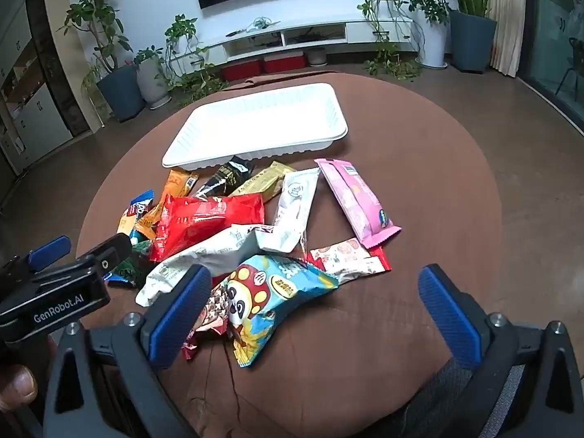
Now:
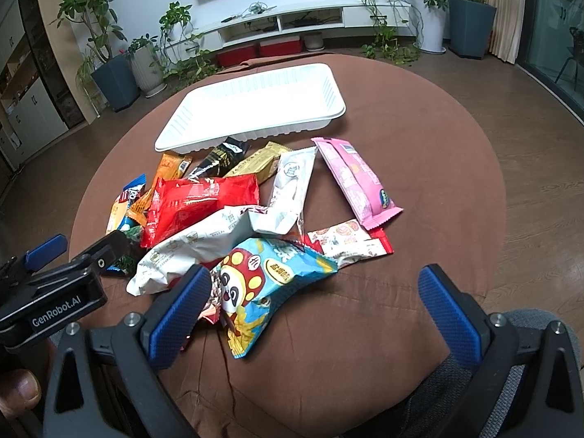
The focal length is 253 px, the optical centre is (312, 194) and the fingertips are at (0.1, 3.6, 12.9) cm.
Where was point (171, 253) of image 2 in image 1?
[180, 267]
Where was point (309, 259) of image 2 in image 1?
[312, 276]
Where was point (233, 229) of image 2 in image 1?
[240, 246]
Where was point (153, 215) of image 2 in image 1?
[162, 230]
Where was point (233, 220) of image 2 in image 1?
[241, 238]
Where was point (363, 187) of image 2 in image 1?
[364, 208]
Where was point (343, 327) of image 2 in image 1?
[343, 339]
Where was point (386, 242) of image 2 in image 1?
[384, 260]
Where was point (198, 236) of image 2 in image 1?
[206, 252]
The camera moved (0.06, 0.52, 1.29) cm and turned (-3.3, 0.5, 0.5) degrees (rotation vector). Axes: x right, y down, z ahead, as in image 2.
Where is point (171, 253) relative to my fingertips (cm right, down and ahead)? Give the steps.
Same point in image 1: (180, 267)
Lens distortion: too large to triangulate
Depth by eye: about 19.0 cm
Right of the camera: about -12.2 cm
Down from the camera: about 5.1 cm
Offset = (right, down, depth) - fingertips = (-12.2, 5.1, 19.0) - (0.1, 3.6, 12.9) = (-12.3, 1.5, 6.1) cm
Between the fingers? no
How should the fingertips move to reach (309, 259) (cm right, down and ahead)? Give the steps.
Same point in image 1: (312, 276)
Lens distortion: small
Corrected for the turn = (312, 276) rotated by (3.3, -0.5, -0.5) degrees = (310, 260)
Parallax in x = 310 - 309 = 1 px, too small to triangulate
Depth by eye: about 18.1 cm
Right of the camera: about -0.2 cm
Down from the camera: about 4.8 cm
Offset = (right, down, depth) - fingertips = (-0.2, 4.8, 18.1) - (0.1, 3.6, 12.9) = (-0.3, 1.2, 5.2) cm
Between the fingers? no
